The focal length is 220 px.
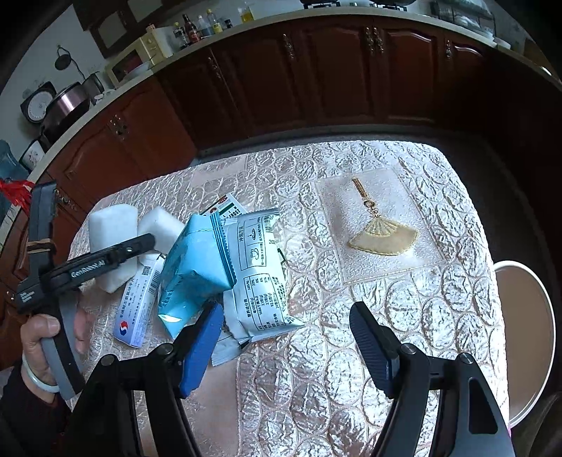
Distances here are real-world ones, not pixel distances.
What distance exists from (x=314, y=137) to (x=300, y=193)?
1.117m

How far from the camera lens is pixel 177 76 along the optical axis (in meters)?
0.812

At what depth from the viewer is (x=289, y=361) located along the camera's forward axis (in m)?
0.154

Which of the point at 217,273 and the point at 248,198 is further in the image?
the point at 248,198

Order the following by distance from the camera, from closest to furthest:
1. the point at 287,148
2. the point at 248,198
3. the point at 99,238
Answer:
1. the point at 99,238
2. the point at 248,198
3. the point at 287,148

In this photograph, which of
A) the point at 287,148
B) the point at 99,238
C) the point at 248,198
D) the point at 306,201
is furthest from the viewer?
the point at 287,148

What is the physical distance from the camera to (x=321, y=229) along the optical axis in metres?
0.213

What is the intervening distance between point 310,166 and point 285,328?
0.667 ft

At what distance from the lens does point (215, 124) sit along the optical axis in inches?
44.25

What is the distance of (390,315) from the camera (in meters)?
0.152

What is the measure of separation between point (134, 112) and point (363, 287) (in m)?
1.209

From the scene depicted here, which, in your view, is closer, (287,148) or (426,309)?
(426,309)

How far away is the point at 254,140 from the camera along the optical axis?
1.213 meters

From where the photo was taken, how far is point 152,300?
0.212 m

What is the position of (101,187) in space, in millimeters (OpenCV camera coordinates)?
(-748, -254, 644)

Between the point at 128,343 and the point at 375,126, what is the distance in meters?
1.395

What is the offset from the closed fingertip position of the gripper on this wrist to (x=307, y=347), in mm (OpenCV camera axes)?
(20, 40, 27)

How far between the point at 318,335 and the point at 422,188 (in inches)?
7.62

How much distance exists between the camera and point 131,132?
75.4cm

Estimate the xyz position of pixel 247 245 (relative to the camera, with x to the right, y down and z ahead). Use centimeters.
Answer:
(-2.6, -0.3, 16.6)

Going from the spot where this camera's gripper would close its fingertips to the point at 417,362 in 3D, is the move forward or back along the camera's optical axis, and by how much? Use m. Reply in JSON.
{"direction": "back", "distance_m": 0.069}

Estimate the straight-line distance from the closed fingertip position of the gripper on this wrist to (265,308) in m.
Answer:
0.024

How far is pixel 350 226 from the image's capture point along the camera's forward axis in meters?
0.204

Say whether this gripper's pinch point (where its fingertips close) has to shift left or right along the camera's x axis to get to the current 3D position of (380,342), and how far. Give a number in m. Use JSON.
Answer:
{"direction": "right", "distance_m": 0.038}

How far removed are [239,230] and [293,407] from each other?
149 mm

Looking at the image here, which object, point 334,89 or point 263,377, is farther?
point 334,89

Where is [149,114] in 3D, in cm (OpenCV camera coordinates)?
(-70.2, -72.0, 83.4)
